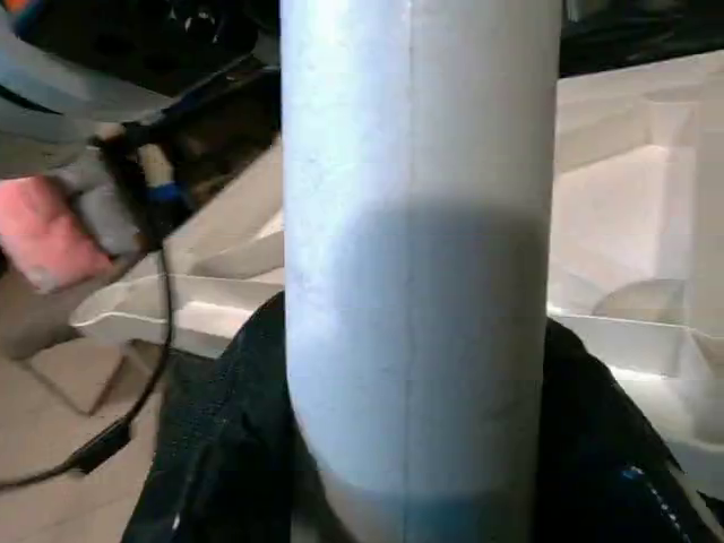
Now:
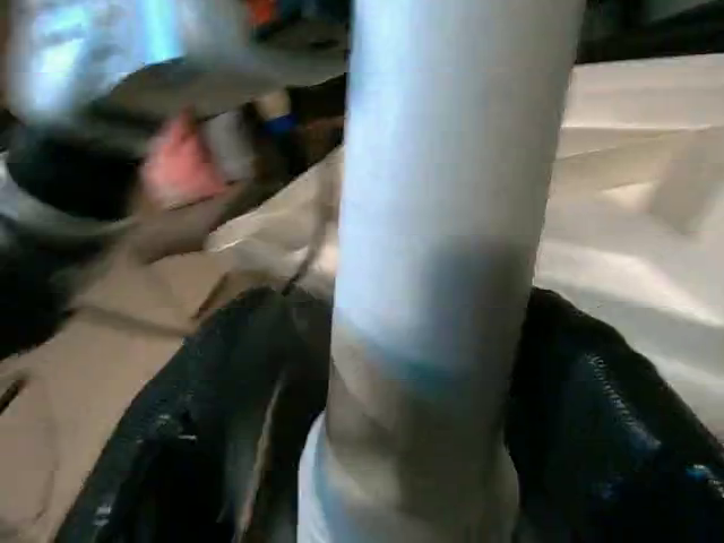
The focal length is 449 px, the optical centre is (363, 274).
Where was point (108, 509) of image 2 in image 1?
on the gripper
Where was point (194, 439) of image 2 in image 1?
on the gripper
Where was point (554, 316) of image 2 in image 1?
on the gripper
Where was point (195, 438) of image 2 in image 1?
on the gripper
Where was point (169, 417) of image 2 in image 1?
on the gripper
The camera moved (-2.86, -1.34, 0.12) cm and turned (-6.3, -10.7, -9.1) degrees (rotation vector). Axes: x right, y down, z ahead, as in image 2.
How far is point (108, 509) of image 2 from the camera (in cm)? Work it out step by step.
Match in image 1: it moves with the camera, so can't triangulate
Depth by eye ≈ 5.2 cm
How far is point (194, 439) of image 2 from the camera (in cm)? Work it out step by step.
Match in image 1: it moves with the camera, so can't triangulate
Depth by eye ≈ 6.2 cm
